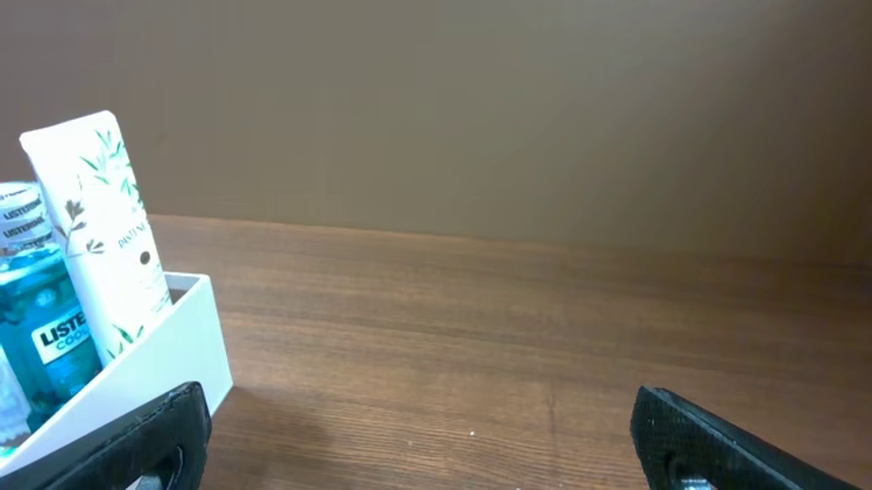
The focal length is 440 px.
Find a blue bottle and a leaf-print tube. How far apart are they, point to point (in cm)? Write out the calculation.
Blue bottle: at (47, 342), depth: about 26.2 cm
Leaf-print tube: at (76, 150), depth: about 23.4 cm
Difference across the image: about 11.6 cm
Depth difference = 26.2 - 23.4 = 2.8 cm
Total distance = sqrt(difference across the image^2 + depth difference^2) = sqrt(11.6^2 + 2.8^2) = 11.9 cm
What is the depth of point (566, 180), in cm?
58.6
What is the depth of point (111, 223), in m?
0.25
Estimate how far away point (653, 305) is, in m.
0.49
